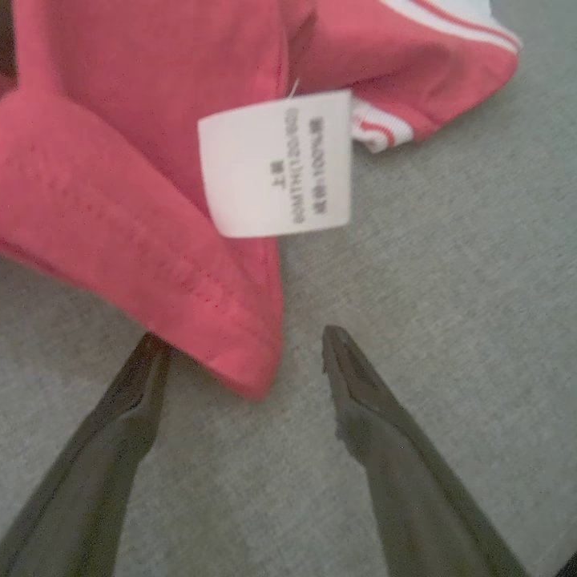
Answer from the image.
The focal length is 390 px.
<question>How much jaw opening does the white label near (274, 143) require?</question>
<answer>It measures about 3.1 centimeters.</answer>
<question>What's the camera's distance to the white label near (274, 143)?</question>
<answer>Depth: 7.7 centimeters.</answer>
